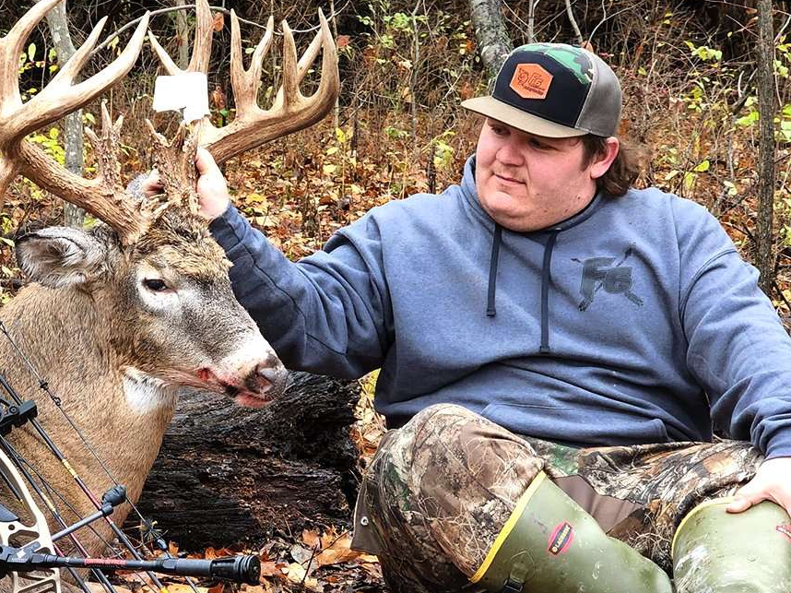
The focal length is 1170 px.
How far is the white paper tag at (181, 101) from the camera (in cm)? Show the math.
Edge pixels: (152, 101), (209, 101)
Actual size ≈ 18.5 cm
Apparent size = 209 - 152 = 57 px
Distance = focal length × actual size / apparent size = 1170 × 18.5 / 57 = 379.7 cm
